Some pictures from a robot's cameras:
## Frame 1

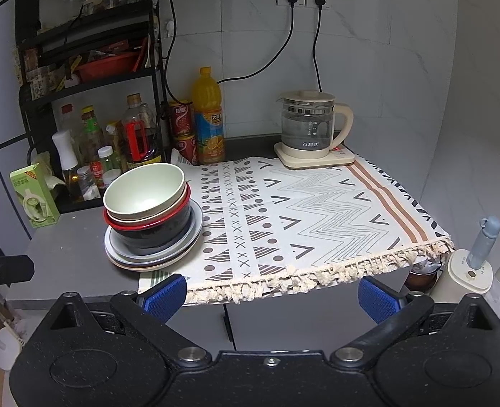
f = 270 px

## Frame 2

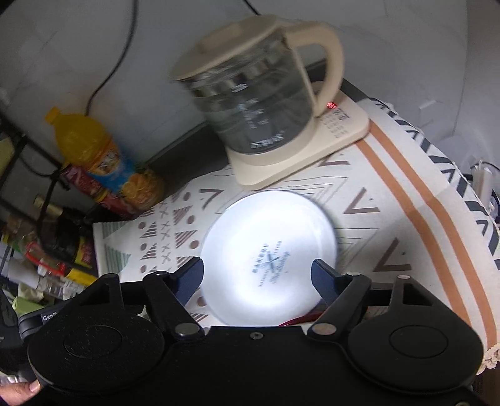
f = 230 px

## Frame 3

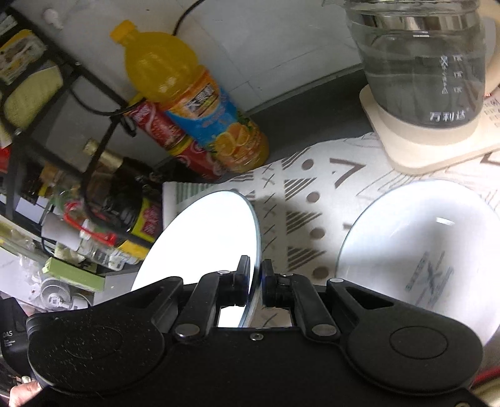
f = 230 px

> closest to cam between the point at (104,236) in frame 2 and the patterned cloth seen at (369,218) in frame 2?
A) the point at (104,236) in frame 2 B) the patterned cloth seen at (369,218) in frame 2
B
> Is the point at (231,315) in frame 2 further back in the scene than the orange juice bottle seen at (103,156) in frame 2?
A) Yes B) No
B
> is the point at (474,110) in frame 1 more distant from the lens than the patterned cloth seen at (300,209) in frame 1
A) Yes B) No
A
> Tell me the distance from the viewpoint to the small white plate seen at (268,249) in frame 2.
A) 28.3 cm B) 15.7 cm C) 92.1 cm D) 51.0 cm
A
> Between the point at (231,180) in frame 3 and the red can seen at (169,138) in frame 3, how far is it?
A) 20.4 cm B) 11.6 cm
B
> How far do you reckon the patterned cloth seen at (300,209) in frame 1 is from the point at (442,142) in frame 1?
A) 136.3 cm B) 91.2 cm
B
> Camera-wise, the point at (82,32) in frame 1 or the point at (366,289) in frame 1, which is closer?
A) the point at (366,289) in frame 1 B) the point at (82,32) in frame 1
A
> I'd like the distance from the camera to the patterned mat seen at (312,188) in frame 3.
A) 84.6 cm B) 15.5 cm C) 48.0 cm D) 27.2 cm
D
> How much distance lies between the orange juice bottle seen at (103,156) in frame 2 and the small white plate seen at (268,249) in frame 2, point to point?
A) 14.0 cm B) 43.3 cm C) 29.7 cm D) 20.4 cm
C
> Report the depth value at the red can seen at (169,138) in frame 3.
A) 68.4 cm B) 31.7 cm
B
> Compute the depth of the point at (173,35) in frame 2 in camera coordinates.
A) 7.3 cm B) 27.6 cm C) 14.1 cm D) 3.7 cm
B
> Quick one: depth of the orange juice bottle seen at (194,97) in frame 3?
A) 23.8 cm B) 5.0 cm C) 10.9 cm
A
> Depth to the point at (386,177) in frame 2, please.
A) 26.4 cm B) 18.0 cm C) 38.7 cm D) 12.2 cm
A
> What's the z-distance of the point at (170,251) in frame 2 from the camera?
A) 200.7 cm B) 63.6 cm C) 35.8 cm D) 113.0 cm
C
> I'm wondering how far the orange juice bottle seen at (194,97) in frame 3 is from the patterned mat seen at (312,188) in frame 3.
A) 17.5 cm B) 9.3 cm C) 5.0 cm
A
